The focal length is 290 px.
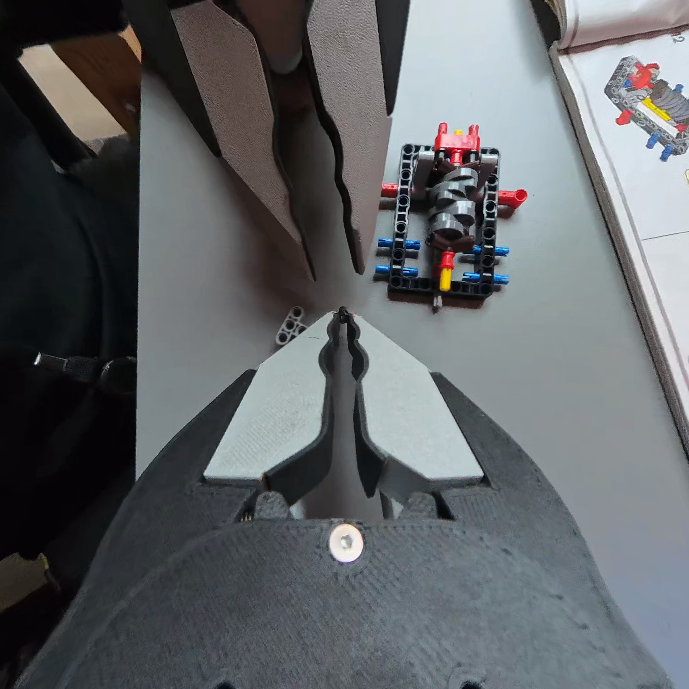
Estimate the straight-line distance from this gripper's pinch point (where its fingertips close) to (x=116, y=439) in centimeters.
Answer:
24.8

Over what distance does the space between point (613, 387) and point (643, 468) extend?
4.1cm

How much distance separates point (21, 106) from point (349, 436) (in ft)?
1.623

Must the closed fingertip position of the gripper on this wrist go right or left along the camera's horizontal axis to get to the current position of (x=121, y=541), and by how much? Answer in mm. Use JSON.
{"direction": "left", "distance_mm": 41}

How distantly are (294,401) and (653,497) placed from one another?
0.186 meters

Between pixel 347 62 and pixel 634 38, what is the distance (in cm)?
21.2

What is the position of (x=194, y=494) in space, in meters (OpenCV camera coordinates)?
(-0.032, 0.032, 0.061)

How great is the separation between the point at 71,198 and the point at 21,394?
16.7 centimetres

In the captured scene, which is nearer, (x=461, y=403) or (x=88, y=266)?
(x=461, y=403)

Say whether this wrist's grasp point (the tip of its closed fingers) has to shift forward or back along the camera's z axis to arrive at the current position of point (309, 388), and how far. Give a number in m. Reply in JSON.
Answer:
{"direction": "back", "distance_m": 0.064}

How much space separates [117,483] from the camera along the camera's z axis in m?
0.255

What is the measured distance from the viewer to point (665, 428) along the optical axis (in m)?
0.147

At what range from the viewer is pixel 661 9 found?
6.65 inches

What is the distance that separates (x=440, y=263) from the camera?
0.480ft

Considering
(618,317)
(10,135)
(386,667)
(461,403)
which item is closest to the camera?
(386,667)

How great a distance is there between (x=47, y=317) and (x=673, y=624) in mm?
381

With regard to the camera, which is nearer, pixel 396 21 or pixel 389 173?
pixel 396 21

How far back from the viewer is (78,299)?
0.206 meters

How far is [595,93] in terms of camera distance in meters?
0.173

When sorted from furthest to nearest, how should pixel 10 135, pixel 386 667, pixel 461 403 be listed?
pixel 10 135, pixel 461 403, pixel 386 667

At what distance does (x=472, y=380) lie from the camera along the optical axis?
156mm

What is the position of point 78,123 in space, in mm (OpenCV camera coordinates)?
(-944, -784, 1026)

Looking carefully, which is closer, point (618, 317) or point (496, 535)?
point (496, 535)

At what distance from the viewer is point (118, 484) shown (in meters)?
0.255

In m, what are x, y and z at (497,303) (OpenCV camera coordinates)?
(0.086, -0.023, 0.162)

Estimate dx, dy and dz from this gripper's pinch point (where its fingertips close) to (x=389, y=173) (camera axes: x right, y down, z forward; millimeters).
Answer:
(28, -91, 26)

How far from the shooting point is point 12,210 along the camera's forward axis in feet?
0.602
